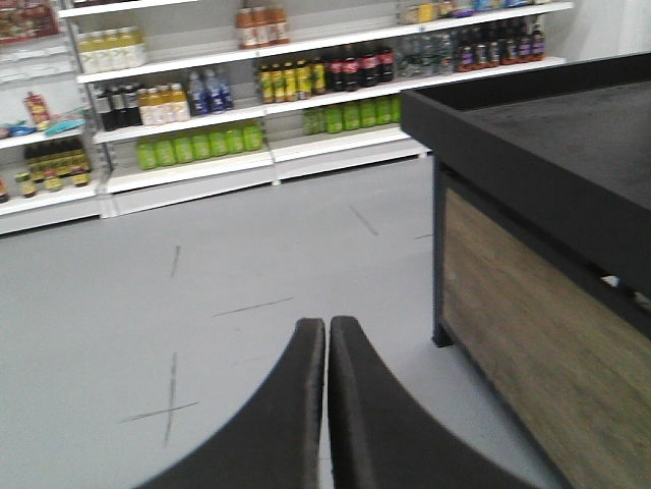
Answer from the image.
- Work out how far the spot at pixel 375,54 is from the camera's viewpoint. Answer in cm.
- 287.3 centimeters
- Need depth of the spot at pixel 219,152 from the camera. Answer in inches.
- 114.3 inches
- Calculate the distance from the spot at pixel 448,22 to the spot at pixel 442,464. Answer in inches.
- 118.3 inches
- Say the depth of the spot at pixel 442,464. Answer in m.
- 0.064 meters
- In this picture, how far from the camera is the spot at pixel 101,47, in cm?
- 247.6 centimeters
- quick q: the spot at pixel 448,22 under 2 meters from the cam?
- no
